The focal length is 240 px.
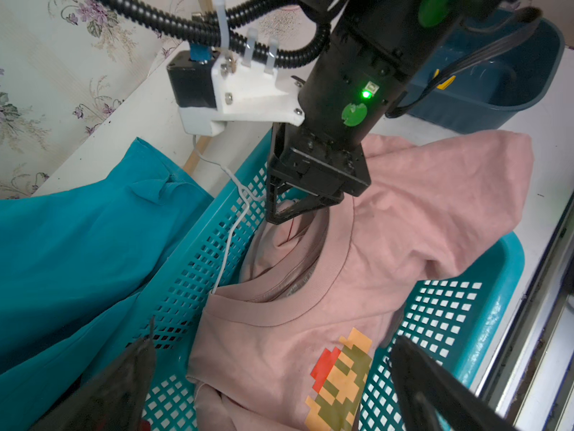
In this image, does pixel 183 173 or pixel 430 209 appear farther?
pixel 183 173

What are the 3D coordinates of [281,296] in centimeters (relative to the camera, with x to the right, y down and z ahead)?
(-0.7, 7.7, 24.5)

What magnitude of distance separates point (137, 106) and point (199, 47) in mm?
421

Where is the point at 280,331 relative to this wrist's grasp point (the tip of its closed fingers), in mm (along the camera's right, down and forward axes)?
(-1, 60, 150)

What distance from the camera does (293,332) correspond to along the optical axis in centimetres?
24.5

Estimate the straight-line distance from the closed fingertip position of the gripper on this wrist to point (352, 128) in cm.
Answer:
12.9

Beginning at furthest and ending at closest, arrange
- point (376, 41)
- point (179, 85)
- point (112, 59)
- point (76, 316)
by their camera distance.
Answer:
point (112, 59) → point (76, 316) → point (179, 85) → point (376, 41)

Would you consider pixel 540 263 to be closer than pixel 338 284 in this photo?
No

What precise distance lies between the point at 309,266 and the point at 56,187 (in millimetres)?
496

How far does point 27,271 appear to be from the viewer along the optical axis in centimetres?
23.1

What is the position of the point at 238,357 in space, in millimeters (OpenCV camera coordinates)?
(-53, 143, 258)

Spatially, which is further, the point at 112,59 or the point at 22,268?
the point at 112,59

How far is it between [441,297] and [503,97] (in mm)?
312

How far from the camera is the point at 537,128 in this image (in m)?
0.368

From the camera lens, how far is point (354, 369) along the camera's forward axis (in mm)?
238

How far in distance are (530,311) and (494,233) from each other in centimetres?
17.8

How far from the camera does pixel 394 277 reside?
0.222 m

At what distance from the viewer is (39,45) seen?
36.6 centimetres

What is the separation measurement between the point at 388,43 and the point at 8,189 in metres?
0.639

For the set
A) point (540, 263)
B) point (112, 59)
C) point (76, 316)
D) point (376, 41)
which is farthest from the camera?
point (112, 59)

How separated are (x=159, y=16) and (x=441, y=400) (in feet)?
0.626

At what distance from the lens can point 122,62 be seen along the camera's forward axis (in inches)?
18.57

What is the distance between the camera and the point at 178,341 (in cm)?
30.2

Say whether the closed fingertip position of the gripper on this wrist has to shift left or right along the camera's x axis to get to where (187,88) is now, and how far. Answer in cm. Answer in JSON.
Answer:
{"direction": "left", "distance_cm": 5.9}

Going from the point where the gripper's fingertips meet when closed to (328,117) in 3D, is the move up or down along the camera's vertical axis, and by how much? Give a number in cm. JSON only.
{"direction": "up", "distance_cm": 10.8}

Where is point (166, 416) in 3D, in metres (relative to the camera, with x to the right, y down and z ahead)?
(-0.125, 0.195, 0.244)

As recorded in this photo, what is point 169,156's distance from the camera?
0.418 m
